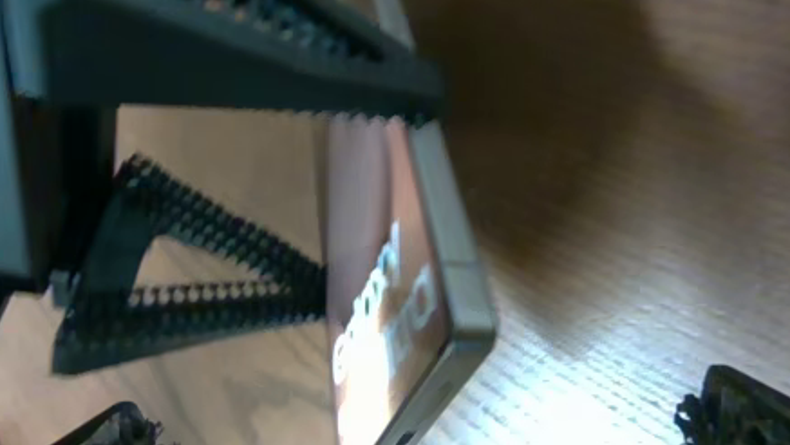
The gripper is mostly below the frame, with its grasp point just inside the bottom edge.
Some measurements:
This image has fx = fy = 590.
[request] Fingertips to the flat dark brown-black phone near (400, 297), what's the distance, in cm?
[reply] 2.9 cm
